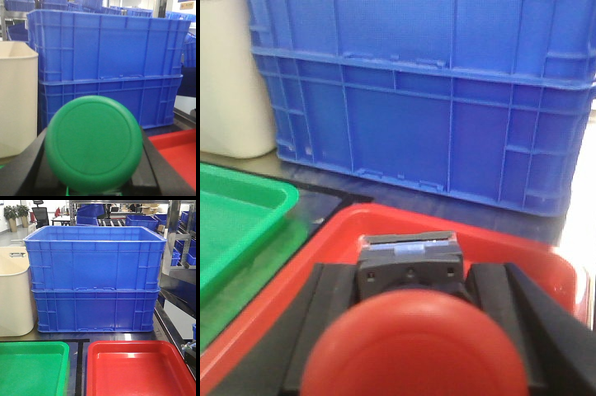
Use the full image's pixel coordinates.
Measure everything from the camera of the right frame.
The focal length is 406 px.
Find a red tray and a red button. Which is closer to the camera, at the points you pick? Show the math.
Red tray: pixel (356, 231), depth: about 44.5 cm
Red button: pixel (415, 350), depth: about 7.3 cm
Comparison: 7.3 < 44.5
Answer: red button
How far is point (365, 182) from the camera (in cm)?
55.2
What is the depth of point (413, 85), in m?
0.455
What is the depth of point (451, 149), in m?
0.480
